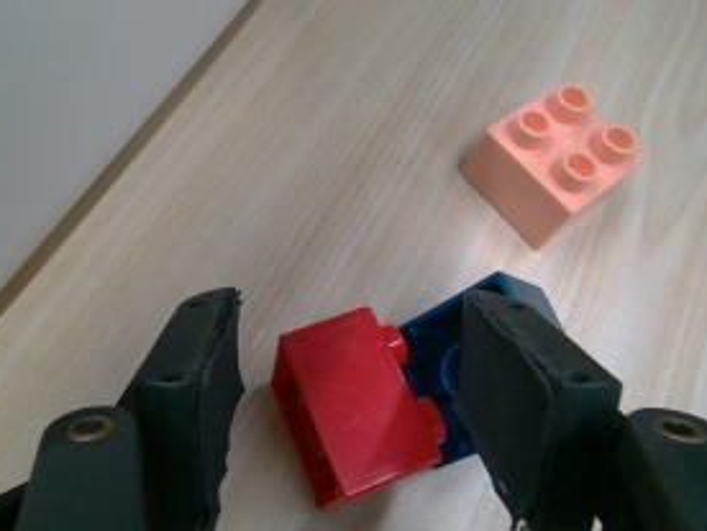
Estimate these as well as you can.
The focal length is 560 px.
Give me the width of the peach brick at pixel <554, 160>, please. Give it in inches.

Around 1.4 in, I'd say.

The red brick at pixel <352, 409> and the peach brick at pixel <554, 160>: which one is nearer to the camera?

Going with the red brick.

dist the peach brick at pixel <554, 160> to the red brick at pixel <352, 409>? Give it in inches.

They're about 3.6 in apart.

